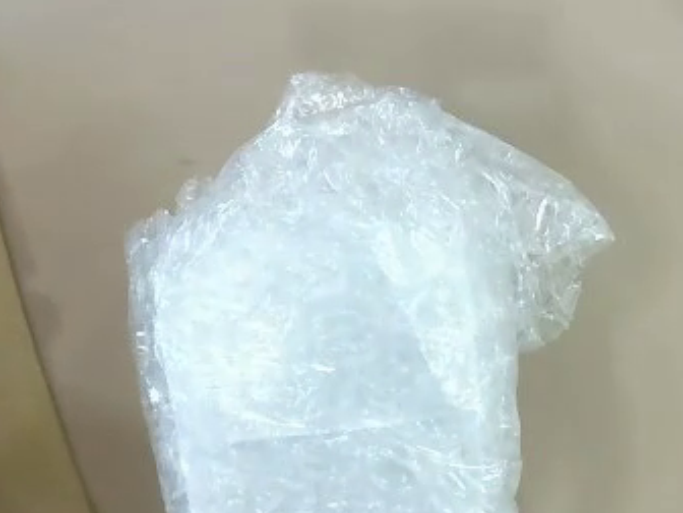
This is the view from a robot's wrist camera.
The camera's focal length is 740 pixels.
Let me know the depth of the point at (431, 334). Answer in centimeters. 9.7
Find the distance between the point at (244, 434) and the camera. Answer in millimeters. 98
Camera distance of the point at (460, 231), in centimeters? 9.7
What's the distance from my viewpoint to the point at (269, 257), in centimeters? 9.8
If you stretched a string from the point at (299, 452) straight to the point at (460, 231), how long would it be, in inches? 1.5
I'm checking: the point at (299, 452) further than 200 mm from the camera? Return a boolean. False
